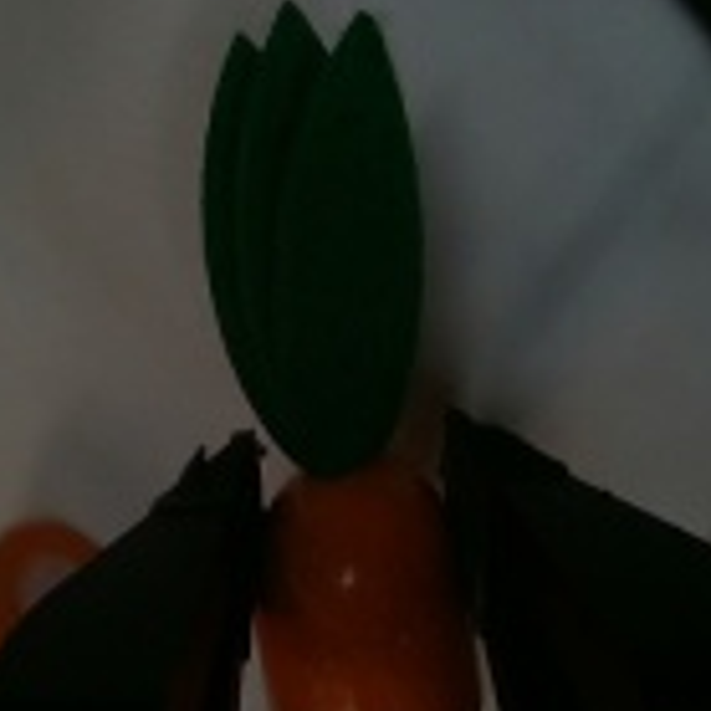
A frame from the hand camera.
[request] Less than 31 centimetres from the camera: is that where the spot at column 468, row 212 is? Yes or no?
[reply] Yes.
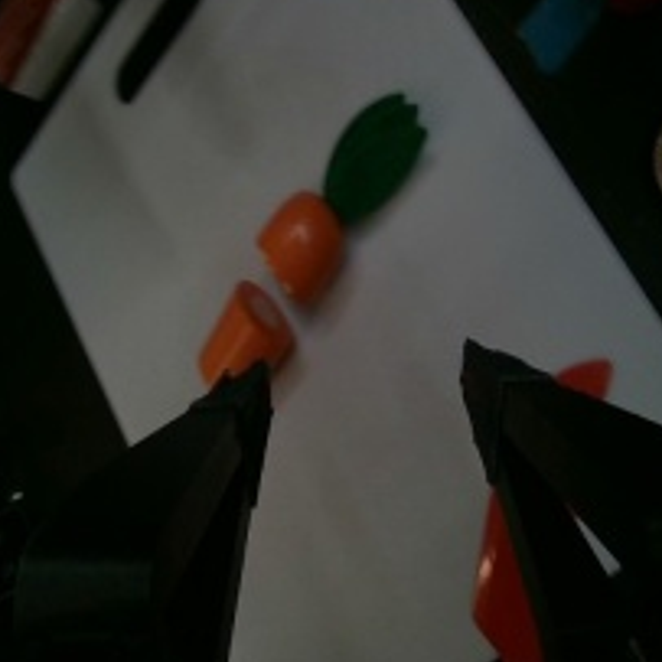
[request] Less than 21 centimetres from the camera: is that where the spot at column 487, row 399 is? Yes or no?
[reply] Yes.
